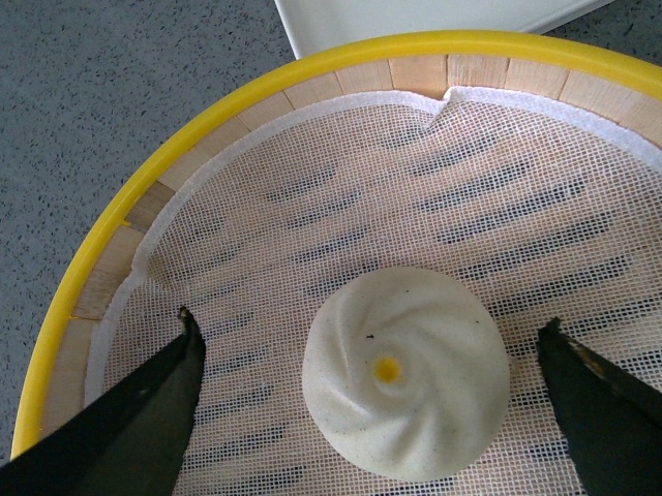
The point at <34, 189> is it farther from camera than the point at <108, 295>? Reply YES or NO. YES
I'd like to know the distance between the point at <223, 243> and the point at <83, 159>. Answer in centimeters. 14.2 centimetres
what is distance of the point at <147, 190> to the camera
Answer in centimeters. 14.0 centimetres
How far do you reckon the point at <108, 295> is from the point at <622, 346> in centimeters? 16.7 centimetres
